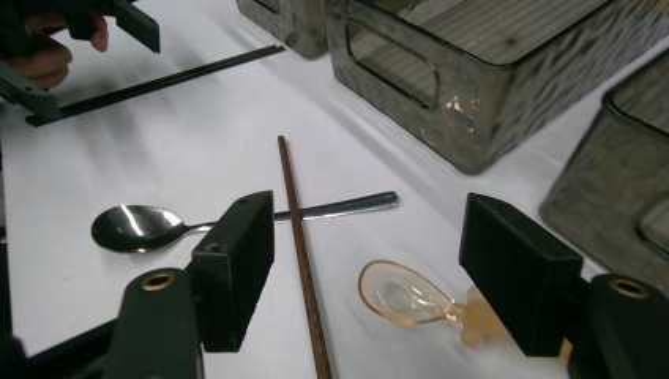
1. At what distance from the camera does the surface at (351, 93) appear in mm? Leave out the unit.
270
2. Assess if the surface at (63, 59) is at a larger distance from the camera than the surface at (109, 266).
Yes
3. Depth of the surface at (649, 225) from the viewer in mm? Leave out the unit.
134
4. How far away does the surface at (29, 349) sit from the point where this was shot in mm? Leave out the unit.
186
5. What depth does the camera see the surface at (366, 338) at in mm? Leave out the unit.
161
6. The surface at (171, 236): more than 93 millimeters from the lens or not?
Yes
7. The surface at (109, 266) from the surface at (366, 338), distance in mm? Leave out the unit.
163
